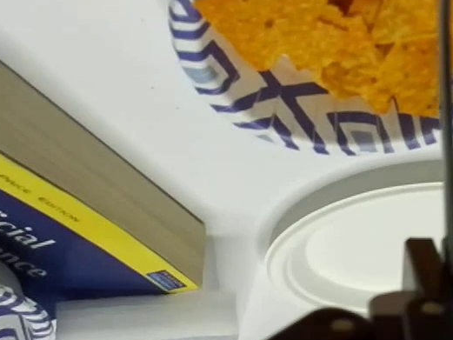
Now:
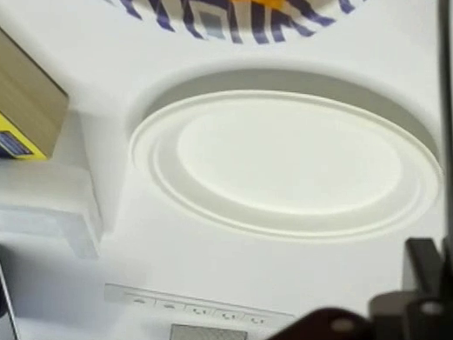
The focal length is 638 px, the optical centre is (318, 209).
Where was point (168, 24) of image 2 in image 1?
[324, 149]
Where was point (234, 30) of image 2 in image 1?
[386, 141]
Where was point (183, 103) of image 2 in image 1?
[320, 212]
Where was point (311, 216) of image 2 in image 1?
hidden
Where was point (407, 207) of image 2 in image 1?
out of view
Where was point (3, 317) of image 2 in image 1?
out of view
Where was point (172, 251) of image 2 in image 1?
out of view
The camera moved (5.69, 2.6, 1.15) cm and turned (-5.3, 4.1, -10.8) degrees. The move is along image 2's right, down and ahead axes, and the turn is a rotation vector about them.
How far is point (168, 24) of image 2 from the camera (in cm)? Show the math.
In image 1: (324, 149)
Lens distortion: small
Corrected for the turn = (324, 149) rotated by (5.3, -4.1, 10.8) degrees = (295, 87)
Disparity in x = 295 - 168 = 127 px
Pixels from centre = 295 - 318 = -23 px
Depth = (focal length * move right - pixels from centre * move ahead) / disparity = (638 * 5.69 - (-23) * 1.15) / 127 = (3630.22 - (-26.45)) / 127 = 3656.67 / 127 = 28.8 cm
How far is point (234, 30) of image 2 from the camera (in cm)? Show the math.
In image 1: (386, 141)
Lens distortion: small
Corrected for the turn = (386, 141) rotated by (5.3, -4.1, 10.8) degrees = (358, 91)
Disparity in x = 358 - 234 = 124 px
Pixels from centre = 358 - 318 = 40 px
Depth = (focal length * move right - pixels from centre * move ahead) / disparity = (638 * 5.69 - 40 * 1.15) / 124 = (3630.22 - 46) / 124 = 3584.22 / 124 = 28.9 cm
